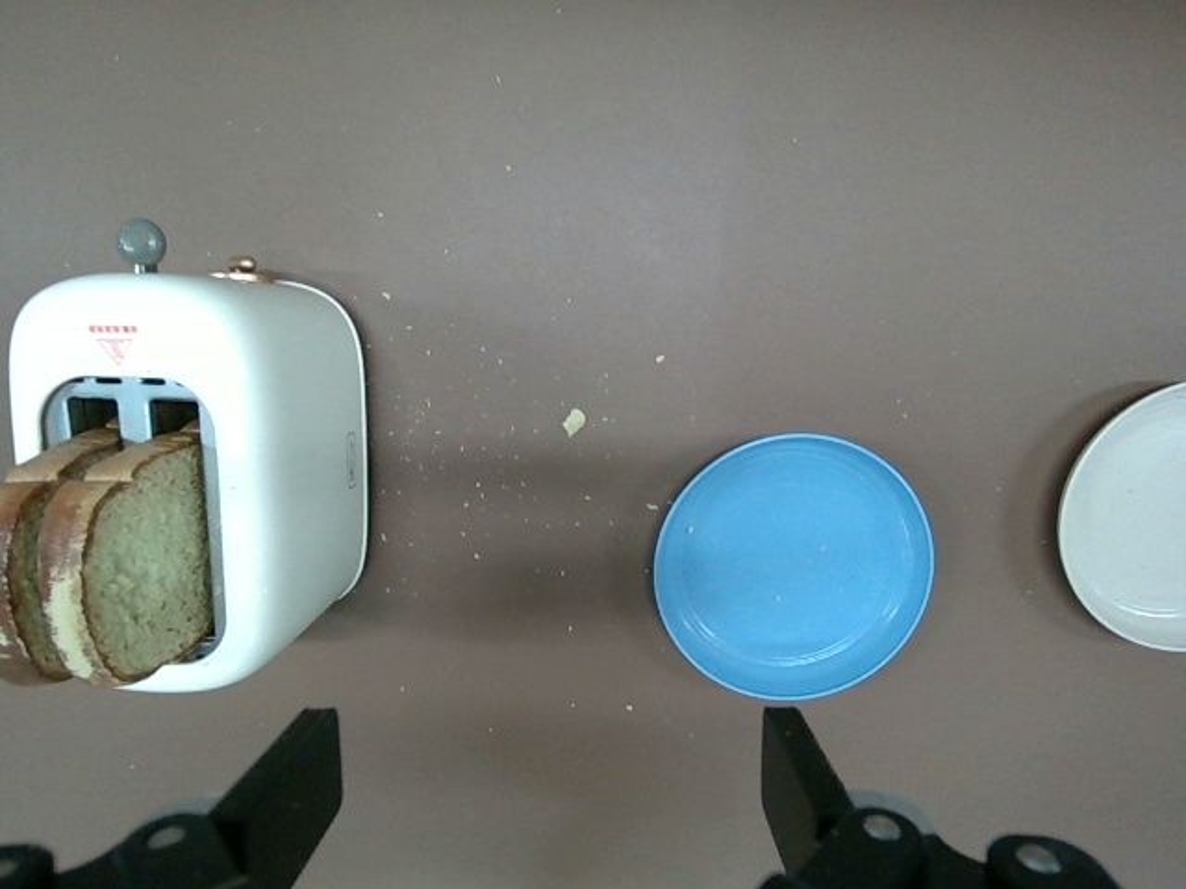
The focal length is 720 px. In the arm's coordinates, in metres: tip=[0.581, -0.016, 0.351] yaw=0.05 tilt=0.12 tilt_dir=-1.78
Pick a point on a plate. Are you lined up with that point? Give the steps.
Plate: pixel (797, 550)
Going straight down, the gripper lands at: (599, 438)
Offset right in the picture ≈ 0.144 m
Offset up in the picture ≈ -0.085 m
Picture right, in the arm's axes = (cos(yaw), sin(yaw)) = (cos(0.05), sin(0.05)) = (0.999, 0.050)
Picture up, in the arm's axes = (-sin(yaw), cos(yaw)) = (-0.050, 0.999)
Move = offset right · picture right + offset up · picture up = 0.144 · (0.999, 0.050) + (-0.085) · (-0.050, 0.999) = (0.148, -0.078) m
New position = tip + move = (0.581, -0.016) + (0.148, -0.078) = (0.729, -0.094) m
Length of the move = √(0.148² + (-0.078)²) = 0.167 m
Lined up (within 0.02 m)? 0.167 ≥ 0.02, so no
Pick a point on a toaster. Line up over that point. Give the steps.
Toaster: pixel (241, 350)
Going straight down, the gripper lands at: (599, 438)
Offset right in the picture ≈ -0.171 m
Offset up in the picture ≈ 0.077 m
Picture right, in the arm's axes = (cos(yaw), sin(yaw)) = (cos(0.05), sin(0.05)) = (0.999, 0.050)
Picture up, in the arm's axes = (-sin(yaw), cos(yaw)) = (-0.050, 0.999)
Move = offset right · picture right + offset up · picture up = -0.171 · (0.999, 0.050) + 0.077 · (-0.050, 0.999) = (-0.175, 0.068) m
New position = tip + move = (0.581, -0.016) + (-0.175, 0.068) = (0.406, 0.052) m
Length of the move = √((-0.175)² + 0.068²) = 0.188 m
Lined up before moving (within 0.02 m)? 0.188 ≥ 0.02, so no
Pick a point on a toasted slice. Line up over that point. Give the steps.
Toasted slice: pixel (125, 547)
Going straight down, the gripper lands at: (599, 438)
Offset right in the picture ≈ -0.209 m
Offset up in the picture ≈ -0.008 m
Picture right, in the arm's axes = (cos(yaw), sin(yaw)) = (cos(0.05), sin(0.05)) = (0.999, 0.050)
Picture up, in the arm's axes = (-sin(yaw), cos(yaw)) = (-0.050, 0.999)
Move = offset right · picture right + offset up · picture up = -0.209 · (0.999, 0.050) + (-0.008) · (-0.050, 0.999) = (-0.208, -0.018) m
New position = tip + move = (0.581, -0.016) + (-0.208, -0.018) = (0.373, -0.034) m
Length of the move = √((-0.208)² + (-0.018)²) = 0.209 m
Lined up before moving (within 0.02 m)? 0.209 ≥ 0.02, so no
